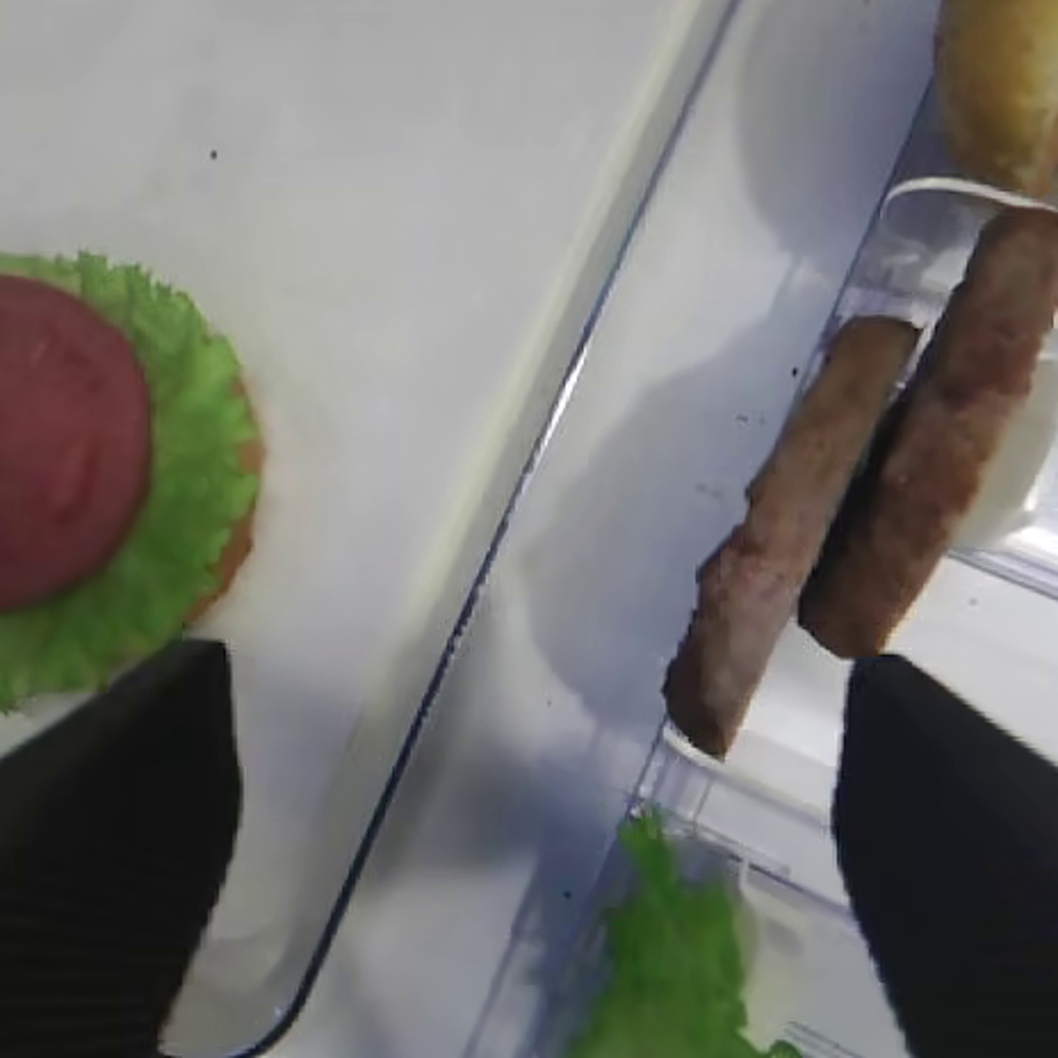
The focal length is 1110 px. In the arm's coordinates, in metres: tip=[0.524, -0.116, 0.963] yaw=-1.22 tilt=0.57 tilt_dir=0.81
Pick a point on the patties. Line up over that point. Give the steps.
Patties: at (879, 489)
Where the gripper would land: (663, 675)
Error right in the image ~ 0.037 m
Error up in the image ~ 0.031 m
Image right, in the arm's axes = (cos(yaw), sin(yaw)) = (cos(-1.22), sin(-1.22)) = (0.344, -0.939)
Image up, in the arm's axes = (-sin(yaw), cos(yaw)) = (0.939, 0.344)
Move = error right * image right + error up * image up = 0.037 * (0.344, -0.939) + 0.031 * (0.939, 0.344) = (0.042, -0.024) m
Goal = tip + move = (0.524, -0.116) + (0.042, -0.024) = (0.566, -0.140) m
Length of the move = sqrt(0.042**2 + (-0.024)**2) = 0.048 m
Lined up before moving (within 0.02 m)? 0.048 >= 0.02, so no
